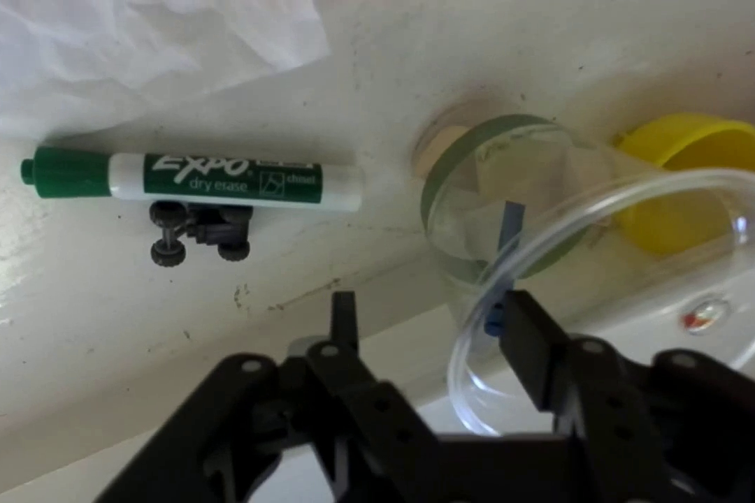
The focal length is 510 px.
From one end to the other, the green marker is roughly 0.121 meters.
